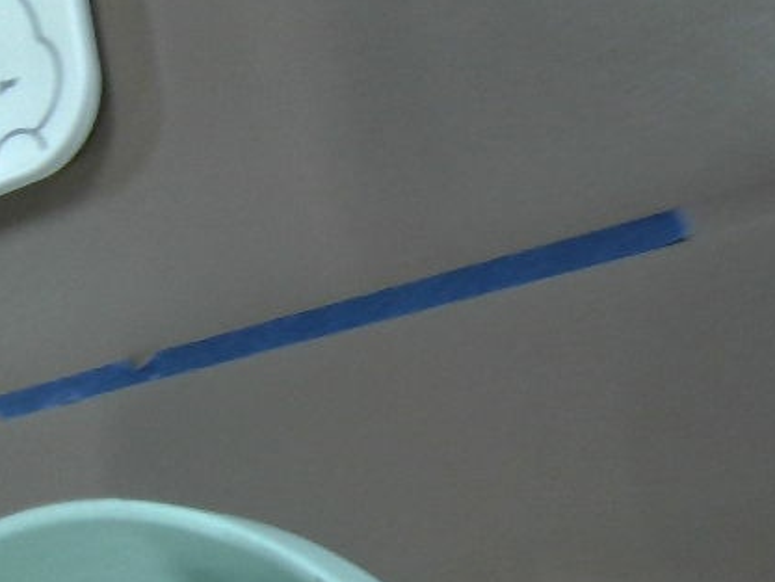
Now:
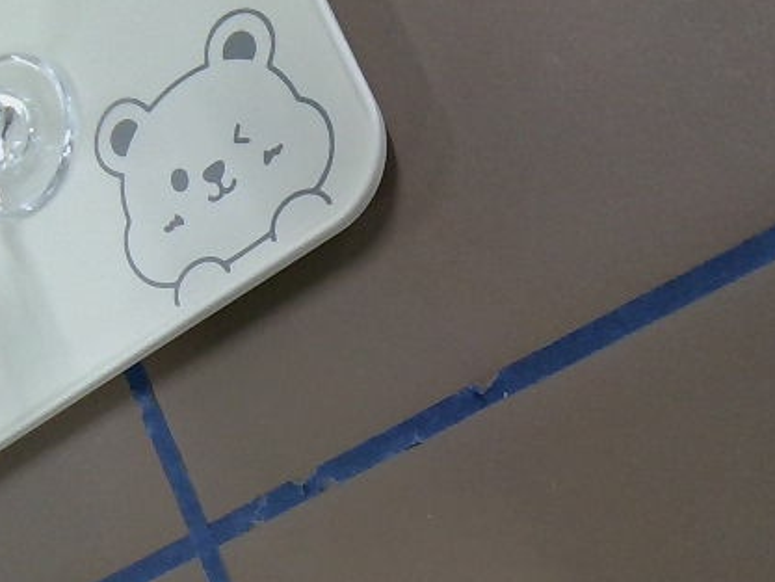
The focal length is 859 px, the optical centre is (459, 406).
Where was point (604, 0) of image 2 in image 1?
[318, 17]
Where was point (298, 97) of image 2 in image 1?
[38, 35]
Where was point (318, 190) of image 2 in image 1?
[37, 132]
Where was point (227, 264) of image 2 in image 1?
out of view
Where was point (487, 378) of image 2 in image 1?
[144, 357]
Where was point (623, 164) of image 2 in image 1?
[298, 184]
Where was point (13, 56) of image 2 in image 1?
out of view
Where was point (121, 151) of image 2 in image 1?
out of view
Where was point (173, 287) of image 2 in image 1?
out of view
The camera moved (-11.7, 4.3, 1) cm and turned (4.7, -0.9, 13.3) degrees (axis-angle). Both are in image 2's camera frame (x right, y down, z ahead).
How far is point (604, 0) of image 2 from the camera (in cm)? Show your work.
In image 1: (318, 17)
Lens distortion: small
Without the rotation = (318, 17) rotated by (-4.7, 0.9, -13.3) degrees = (261, 139)
Disparity in x = 261 − 604 = -343 px
Pixels from centre = 261 − 459 = -198 px
Depth = (focal length × move right − pixels from centre × move ahead) / disparity = (859 × (-11.7) − (-198) × 1) / (-343) = (-10050.3 − (-198)) / (-343) = -9852.3 / (-343) = 28.7 cm
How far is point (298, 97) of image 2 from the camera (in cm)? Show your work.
In image 1: (38, 35)
Lens distortion: small
Without the rotation = (38, 35) rotated by (-4.7, 0.9, -13.3) degrees = (2, 218)
Disparity in x = 2 − 298 = -296 px
Pixels from centre = 2 − 459 = -457 px
Depth = (focal length × move right − pixels from centre × move ahead) / disparity = (859 × (-11.7) − (-457) × 1) / (-296) = (-10050.3 − (-457)) / (-296) = -9593.3 / (-296) = 32.4 cm
